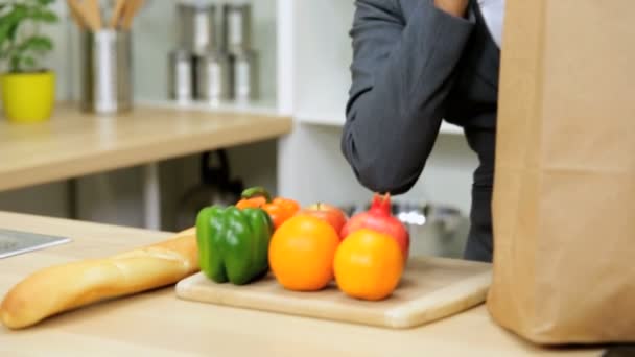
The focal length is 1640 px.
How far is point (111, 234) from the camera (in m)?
2.10
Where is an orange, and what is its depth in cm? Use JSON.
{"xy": [303, 253], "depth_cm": 175.8}
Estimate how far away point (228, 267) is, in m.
1.80
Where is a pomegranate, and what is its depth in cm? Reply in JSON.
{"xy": [380, 222], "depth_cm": 178.7}
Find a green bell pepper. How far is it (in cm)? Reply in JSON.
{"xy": [233, 243], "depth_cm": 178.6}
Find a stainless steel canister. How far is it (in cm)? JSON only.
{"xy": [106, 71], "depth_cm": 355.5}
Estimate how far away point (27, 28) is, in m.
3.66
